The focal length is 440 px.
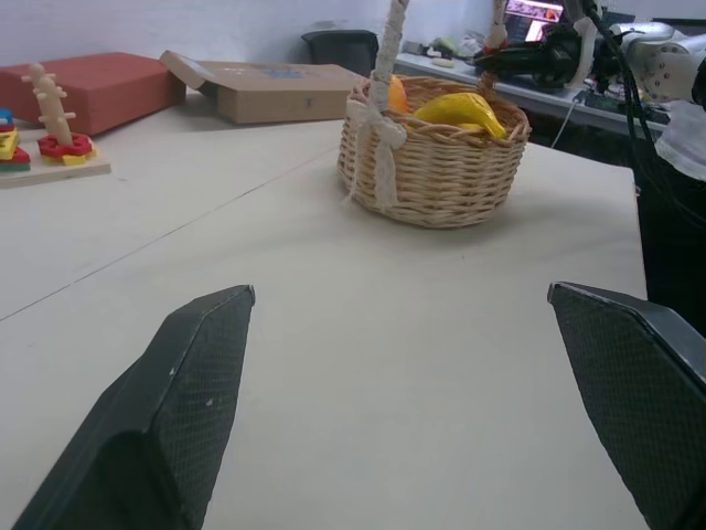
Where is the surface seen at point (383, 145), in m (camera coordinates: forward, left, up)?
(0.390, -0.028, 0.108)

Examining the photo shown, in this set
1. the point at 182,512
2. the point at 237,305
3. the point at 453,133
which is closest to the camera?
the point at 182,512

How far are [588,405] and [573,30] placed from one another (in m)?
0.47

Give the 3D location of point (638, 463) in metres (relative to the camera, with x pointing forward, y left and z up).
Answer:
(0.071, -0.047, -0.032)

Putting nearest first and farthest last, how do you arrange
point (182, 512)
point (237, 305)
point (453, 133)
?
point (182, 512)
point (237, 305)
point (453, 133)

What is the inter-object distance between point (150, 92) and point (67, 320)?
0.45 m

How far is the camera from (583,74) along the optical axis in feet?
1.45

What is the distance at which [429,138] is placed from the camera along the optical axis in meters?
0.38

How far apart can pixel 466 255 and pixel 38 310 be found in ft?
1.10

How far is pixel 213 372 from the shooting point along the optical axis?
74 millimetres

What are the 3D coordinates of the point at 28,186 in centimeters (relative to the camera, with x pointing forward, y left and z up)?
(42.1, 31.6, 7.9)

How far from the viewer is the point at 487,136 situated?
0.39 meters

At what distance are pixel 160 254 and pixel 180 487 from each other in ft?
1.04

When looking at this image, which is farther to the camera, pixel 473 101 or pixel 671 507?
pixel 473 101

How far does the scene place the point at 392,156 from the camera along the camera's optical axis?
395 millimetres

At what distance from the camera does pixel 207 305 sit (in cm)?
8.0

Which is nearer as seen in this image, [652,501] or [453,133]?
[652,501]

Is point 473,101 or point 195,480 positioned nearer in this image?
point 195,480

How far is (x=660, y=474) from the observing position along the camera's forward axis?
0.07 meters

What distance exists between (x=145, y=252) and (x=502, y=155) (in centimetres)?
32.5

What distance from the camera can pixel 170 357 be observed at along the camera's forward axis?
0.213ft

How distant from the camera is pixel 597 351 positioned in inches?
3.26
